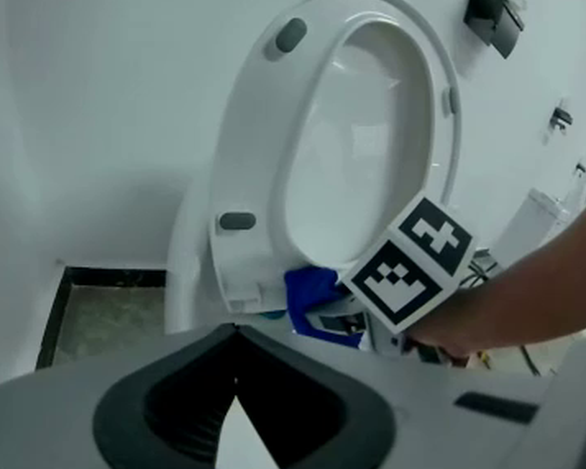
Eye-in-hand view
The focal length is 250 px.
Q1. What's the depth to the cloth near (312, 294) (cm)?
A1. 30.8

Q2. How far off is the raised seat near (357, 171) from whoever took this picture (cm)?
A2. 31.8

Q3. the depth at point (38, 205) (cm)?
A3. 39.5

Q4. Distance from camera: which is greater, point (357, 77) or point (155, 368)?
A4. point (357, 77)

